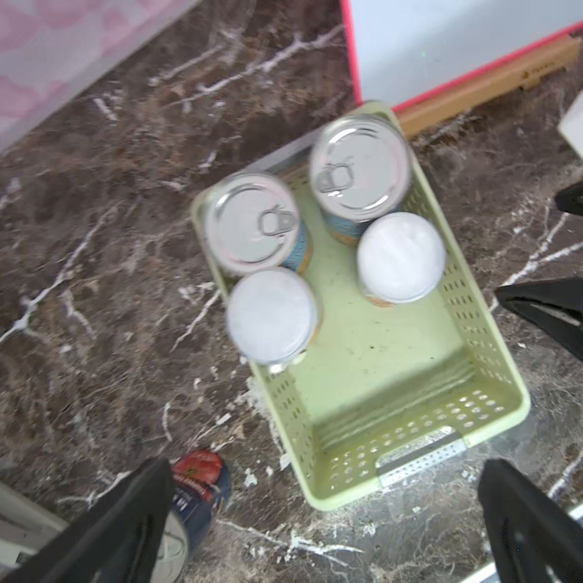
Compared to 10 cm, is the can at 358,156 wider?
No.
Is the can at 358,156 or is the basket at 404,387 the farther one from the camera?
The basket is deeper.
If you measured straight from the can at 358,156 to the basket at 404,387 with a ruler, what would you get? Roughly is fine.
approx 23 cm
